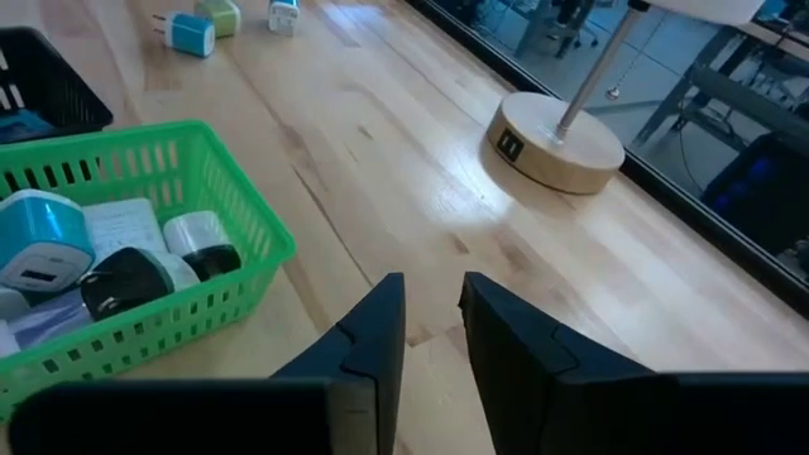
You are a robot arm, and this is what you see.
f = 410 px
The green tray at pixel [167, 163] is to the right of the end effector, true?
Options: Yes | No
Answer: No
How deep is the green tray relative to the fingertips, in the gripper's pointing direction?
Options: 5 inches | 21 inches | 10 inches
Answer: 5 inches
